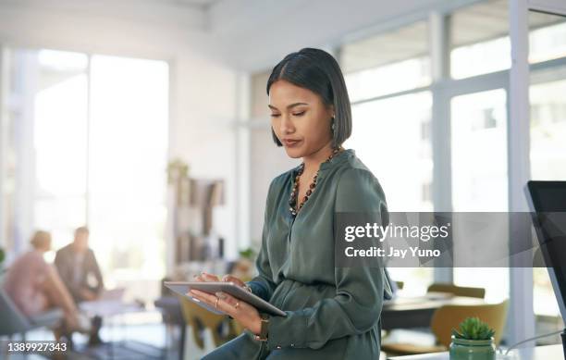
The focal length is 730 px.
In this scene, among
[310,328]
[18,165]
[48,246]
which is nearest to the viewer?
[310,328]

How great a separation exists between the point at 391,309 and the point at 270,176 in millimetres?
6271

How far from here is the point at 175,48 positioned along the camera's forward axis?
10.5m

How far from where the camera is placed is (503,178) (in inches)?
265

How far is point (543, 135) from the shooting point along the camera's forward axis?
3.45 metres

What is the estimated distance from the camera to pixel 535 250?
2.54 m

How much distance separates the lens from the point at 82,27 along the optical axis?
9773mm

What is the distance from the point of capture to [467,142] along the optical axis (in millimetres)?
7098

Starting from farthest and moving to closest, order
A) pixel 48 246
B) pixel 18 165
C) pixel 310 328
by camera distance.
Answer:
pixel 18 165 → pixel 48 246 → pixel 310 328

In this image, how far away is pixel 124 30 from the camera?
10102mm

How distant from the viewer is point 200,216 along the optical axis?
34.1 ft

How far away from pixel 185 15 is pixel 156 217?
116 inches

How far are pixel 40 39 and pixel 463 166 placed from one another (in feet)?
18.9

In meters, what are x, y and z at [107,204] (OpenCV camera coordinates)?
(-2.43, 0.33, 10.09)

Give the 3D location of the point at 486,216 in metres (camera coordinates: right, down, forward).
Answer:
(1.27, 0.23, 4.56)

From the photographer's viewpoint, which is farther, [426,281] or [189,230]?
[189,230]

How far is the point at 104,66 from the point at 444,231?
8.76 m

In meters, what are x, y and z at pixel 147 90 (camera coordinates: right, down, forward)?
(-1.96, -1.30, 10.50)

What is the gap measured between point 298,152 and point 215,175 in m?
9.28

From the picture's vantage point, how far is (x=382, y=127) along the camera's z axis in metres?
8.19

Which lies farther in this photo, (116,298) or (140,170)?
(140,170)

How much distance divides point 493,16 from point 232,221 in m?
5.37

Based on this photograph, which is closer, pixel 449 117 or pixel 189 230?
pixel 449 117
